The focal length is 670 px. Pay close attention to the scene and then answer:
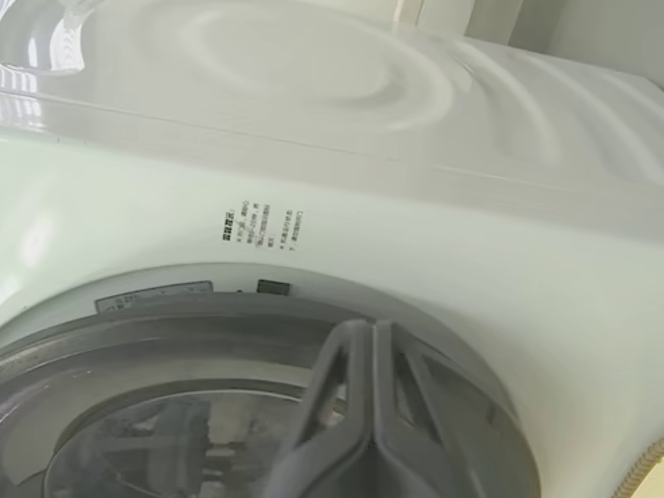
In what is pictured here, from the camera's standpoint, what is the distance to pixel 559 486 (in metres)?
0.562

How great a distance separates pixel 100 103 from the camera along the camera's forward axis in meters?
0.421

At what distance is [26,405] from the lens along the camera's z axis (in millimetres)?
429

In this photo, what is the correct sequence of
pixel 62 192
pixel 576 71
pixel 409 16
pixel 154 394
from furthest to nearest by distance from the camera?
pixel 409 16, pixel 576 71, pixel 154 394, pixel 62 192

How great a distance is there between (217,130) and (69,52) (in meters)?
0.141

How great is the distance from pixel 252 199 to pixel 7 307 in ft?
0.578

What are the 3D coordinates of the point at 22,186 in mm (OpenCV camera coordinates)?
(-177, -35, 387)

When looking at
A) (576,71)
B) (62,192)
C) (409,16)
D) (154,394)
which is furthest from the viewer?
(409,16)

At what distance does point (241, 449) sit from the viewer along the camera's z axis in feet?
1.741

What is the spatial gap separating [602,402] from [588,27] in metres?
0.728

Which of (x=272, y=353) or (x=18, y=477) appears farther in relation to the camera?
(x=18, y=477)

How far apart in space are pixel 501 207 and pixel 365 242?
0.089 meters

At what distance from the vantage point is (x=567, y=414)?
0.514m

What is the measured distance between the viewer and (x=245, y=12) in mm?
676

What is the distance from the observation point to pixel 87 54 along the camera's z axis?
487mm

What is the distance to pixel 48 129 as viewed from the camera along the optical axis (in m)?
0.380

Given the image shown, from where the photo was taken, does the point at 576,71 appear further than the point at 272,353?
Yes

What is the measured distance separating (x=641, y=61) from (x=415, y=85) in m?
0.443

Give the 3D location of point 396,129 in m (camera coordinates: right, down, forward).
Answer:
(0.046, -0.087, 0.496)

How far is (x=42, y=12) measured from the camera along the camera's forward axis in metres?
0.543

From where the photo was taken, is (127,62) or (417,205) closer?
(417,205)

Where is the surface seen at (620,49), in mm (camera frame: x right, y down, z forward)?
(399, -279, 941)

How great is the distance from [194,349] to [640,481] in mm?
387
